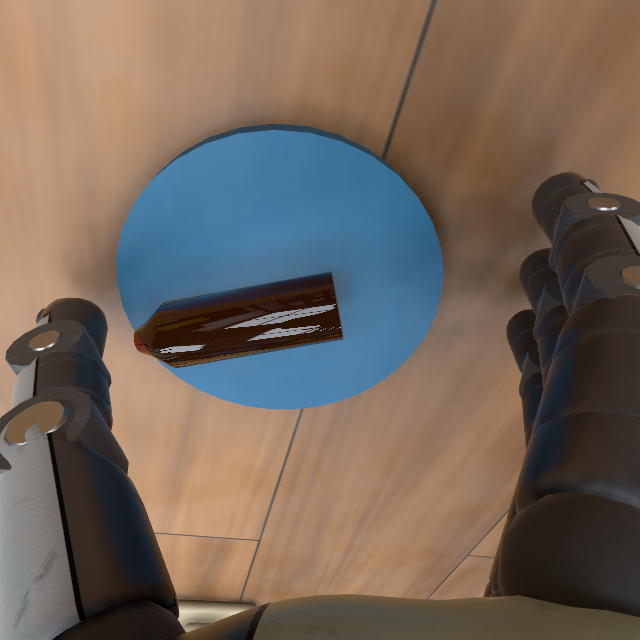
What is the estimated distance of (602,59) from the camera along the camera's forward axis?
11.4 cm

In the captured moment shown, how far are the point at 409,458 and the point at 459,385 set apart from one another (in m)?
0.05

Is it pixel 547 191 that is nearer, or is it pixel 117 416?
pixel 547 191

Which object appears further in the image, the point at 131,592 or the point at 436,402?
the point at 436,402

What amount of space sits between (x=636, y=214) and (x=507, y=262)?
0.197ft

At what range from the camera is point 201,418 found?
0.623 feet

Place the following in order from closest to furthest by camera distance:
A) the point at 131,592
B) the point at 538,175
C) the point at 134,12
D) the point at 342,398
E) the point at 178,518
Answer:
1. the point at 131,592
2. the point at 134,12
3. the point at 538,175
4. the point at 342,398
5. the point at 178,518

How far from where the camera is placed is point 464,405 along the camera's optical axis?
0.19 meters

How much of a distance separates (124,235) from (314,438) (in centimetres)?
12.5

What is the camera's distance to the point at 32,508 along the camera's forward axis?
7.0 centimetres

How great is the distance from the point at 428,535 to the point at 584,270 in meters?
0.23

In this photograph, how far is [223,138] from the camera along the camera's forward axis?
4.47 inches

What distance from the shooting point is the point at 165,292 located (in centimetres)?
14.1

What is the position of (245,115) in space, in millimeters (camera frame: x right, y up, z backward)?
(-21, 57, -118)

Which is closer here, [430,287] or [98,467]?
[98,467]

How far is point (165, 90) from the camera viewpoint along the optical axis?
0.11m

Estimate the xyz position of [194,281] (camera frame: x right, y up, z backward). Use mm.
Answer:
(-42, 13, -139)

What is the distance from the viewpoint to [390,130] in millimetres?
122

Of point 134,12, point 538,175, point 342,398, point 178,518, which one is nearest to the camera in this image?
point 134,12

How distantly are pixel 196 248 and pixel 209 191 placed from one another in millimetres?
19

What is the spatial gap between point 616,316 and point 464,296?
0.315 feet

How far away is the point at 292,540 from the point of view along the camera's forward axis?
258 mm

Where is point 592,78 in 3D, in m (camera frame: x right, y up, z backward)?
(0.076, 0.067, -0.117)
